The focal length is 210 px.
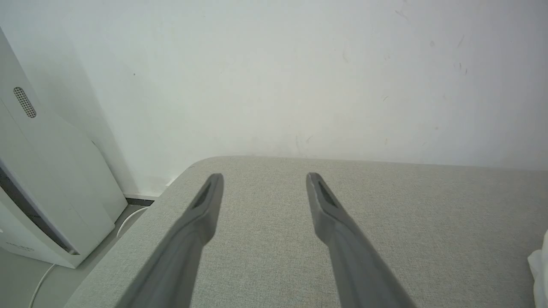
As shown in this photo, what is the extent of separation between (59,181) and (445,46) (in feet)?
3.83

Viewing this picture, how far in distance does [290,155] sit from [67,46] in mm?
806

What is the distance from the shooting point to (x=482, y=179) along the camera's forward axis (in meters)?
0.38

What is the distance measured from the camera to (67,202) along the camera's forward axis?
666mm

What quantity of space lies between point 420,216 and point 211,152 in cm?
63.3

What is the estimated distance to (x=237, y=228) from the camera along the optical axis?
1.100ft

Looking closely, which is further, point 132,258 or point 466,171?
point 466,171

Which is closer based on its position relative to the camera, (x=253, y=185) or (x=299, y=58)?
(x=253, y=185)

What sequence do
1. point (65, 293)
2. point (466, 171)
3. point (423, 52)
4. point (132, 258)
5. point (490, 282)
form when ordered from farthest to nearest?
point (65, 293)
point (423, 52)
point (466, 171)
point (132, 258)
point (490, 282)

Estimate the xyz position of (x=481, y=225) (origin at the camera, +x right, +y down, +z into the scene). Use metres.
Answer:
(0.307, 0.112, 0.290)

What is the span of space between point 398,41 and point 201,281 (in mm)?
624

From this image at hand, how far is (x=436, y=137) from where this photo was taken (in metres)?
0.58

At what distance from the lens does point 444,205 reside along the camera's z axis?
1.081 feet

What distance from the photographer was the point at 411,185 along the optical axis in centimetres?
37.9

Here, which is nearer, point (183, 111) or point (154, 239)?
point (154, 239)

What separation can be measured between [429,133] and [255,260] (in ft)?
1.92

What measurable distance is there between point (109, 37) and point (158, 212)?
570 mm

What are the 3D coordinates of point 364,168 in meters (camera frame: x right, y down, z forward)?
(0.193, 0.043, 0.437)

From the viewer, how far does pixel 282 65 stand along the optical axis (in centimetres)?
56.8

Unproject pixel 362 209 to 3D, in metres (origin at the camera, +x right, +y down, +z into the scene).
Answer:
(0.147, 0.099, 0.338)

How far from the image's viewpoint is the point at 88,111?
30.18 inches

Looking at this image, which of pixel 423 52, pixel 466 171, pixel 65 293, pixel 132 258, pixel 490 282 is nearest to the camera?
pixel 490 282

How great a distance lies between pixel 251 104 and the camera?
0.64m
